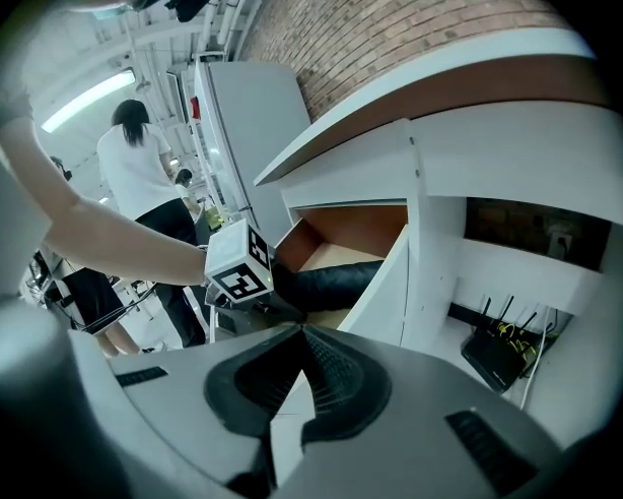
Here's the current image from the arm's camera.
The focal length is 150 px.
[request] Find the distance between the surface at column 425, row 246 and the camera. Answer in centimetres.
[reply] 17.0 cm
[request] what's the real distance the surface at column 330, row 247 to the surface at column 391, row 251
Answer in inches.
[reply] 10.1 in
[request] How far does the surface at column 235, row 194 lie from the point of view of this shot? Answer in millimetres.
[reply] 640 mm
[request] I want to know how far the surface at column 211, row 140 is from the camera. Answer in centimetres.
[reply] 61.0 cm
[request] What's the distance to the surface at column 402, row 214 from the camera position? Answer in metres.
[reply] 0.172 m
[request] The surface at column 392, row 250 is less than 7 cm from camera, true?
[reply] no
